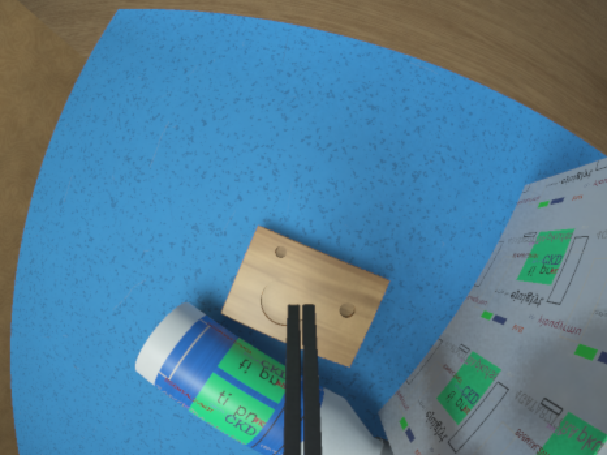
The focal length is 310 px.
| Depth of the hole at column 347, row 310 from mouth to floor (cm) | 0.6 |
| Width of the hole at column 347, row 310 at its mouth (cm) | 1.0 |
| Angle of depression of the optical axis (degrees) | 86 |
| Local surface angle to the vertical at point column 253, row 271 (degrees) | 90 |
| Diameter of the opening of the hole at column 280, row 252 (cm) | 0.7 |
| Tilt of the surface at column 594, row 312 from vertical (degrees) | 0 |
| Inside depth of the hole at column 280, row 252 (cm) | 0.6 |
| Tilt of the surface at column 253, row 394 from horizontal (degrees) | 35 |
